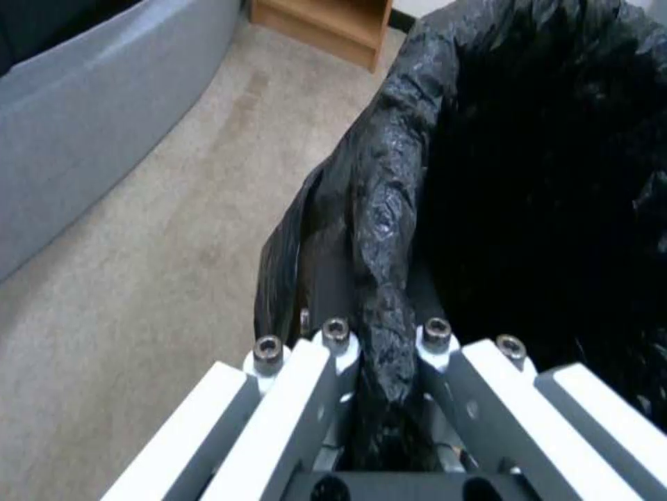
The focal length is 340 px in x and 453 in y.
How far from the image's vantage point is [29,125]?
16.88 inches

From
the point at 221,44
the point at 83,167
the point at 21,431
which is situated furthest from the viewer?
the point at 221,44

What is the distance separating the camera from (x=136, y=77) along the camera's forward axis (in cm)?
56.5

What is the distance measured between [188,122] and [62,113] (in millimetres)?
275

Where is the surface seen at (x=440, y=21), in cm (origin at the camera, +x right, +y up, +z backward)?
(4.4, 7.2, -14.1)

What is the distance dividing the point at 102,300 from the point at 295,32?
795 mm

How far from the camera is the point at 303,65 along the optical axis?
38.08 inches

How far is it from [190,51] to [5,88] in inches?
13.28

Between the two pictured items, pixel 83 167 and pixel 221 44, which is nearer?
pixel 83 167

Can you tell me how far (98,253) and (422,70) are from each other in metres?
0.566

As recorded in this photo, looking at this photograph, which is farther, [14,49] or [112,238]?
[112,238]

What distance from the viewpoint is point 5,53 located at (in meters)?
0.402

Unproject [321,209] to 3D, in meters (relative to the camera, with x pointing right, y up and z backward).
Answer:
(-0.005, 0.012, -0.137)

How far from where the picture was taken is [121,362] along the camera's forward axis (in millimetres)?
454

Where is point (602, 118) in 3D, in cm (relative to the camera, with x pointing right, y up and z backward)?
(13.3, 4.9, -16.9)

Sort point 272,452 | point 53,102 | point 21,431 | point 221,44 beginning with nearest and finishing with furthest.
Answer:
point 272,452 < point 21,431 < point 53,102 < point 221,44

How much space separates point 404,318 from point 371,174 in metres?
0.038

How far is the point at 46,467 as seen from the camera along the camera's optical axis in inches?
14.94

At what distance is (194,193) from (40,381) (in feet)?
1.025

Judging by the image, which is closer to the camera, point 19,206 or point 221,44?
point 19,206

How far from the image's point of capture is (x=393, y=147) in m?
0.118

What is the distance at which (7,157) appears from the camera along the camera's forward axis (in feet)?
1.368

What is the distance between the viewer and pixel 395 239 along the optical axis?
0.106 meters
